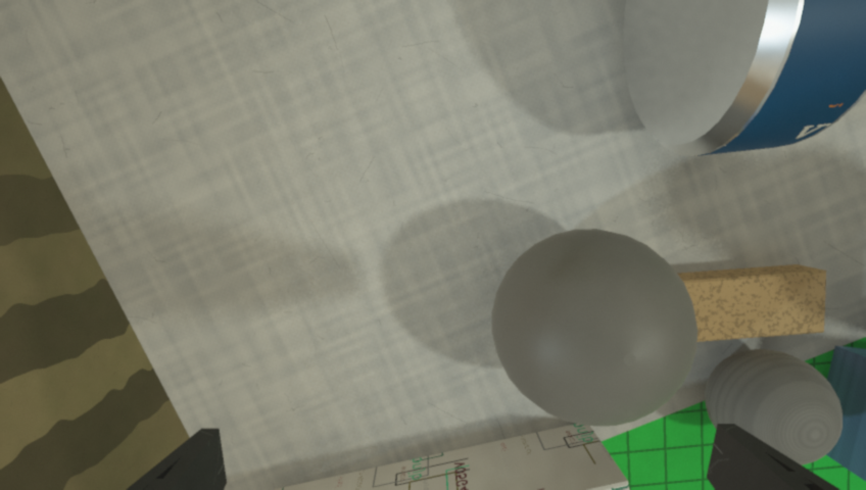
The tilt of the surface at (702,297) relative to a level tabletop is 0°.
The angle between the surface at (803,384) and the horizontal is 48°.
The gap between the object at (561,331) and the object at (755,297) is 0.4 in.
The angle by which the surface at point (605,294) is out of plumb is 54°.
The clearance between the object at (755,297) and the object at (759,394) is 0.2 in.
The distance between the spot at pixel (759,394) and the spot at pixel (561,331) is 3.6 in.
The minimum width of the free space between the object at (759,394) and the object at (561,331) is 1.2 in.
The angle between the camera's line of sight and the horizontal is 83°.
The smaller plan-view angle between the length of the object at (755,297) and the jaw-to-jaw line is 4°.
